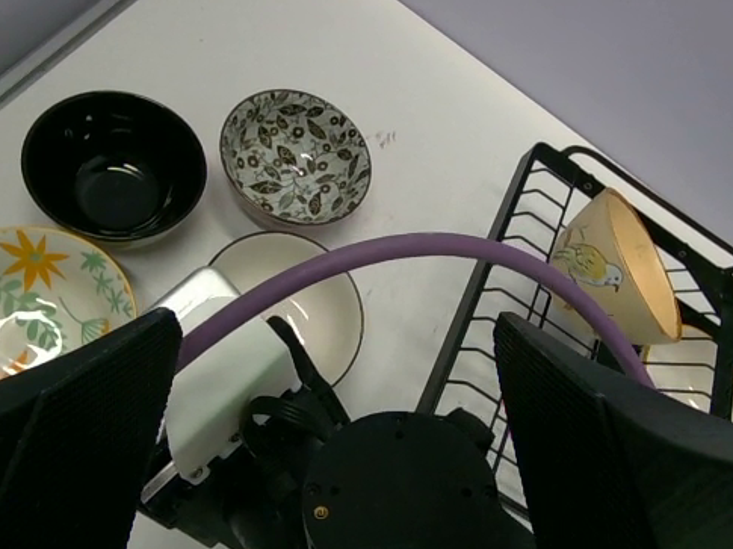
camera-to-point at 455,455 distance	17.2 cm
closest to lens, the point at 126,366 or the point at 98,179	the point at 126,366
depth gap the point at 679,85 vs the point at 581,218	17.4 cm
viewer distance to the point at 236,387	21.1 cm
est. distance the point at 679,85 to the point at 126,366	61.0 cm
distance from the point at 390,415 to the point at 236,387	6.1 cm
